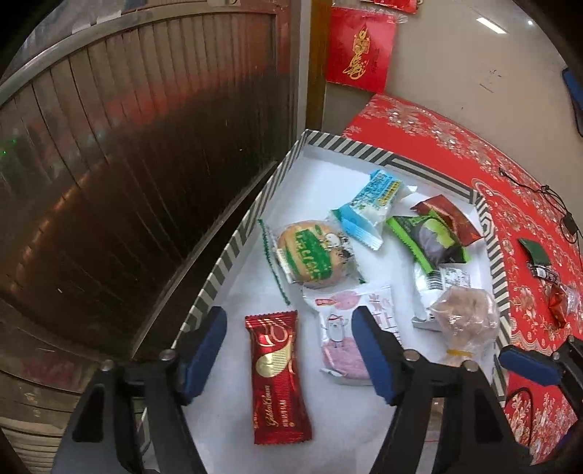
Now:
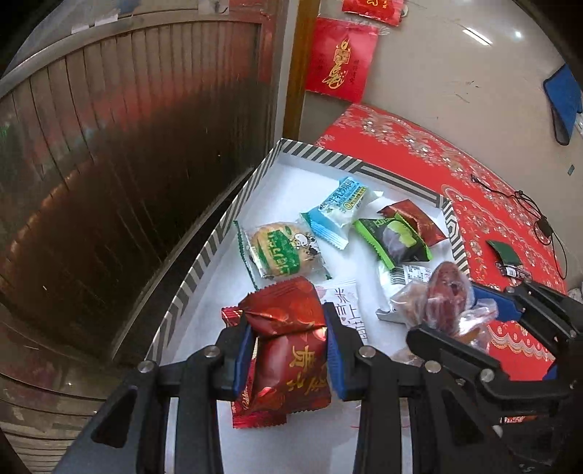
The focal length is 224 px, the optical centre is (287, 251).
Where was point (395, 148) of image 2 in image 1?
[423, 140]
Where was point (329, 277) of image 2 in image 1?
[362, 281]
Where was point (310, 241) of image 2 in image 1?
[342, 241]
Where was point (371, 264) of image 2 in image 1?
[406, 266]
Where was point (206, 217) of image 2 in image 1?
[229, 213]
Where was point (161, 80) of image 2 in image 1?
[174, 74]
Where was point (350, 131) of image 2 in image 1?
[376, 122]
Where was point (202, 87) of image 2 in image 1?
[219, 80]
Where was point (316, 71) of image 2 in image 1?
[336, 62]
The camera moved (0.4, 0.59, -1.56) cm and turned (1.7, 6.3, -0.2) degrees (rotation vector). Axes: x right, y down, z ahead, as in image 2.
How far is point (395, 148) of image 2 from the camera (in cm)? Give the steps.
In image 1: (423, 140)
Lens distortion: too large to triangulate
Depth: about 35.2 cm
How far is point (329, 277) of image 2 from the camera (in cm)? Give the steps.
In image 1: (362, 281)
Lens distortion: small
Corrected for the turn = (362, 281) rotated by (-1.7, -6.3, 0.2) degrees = (336, 287)
Parallax in y = 287 - 277 = 10 px
Pixels from centre = 287 - 251 = 36 px
Depth = (focal length * move down - pixels from centre * move ahead) / parallax = (224 * 0.59 - 36 * (-1.56)) / 10 = (132.16 - (-56.16)) / 10 = 188.32 / 10 = 18.8 cm
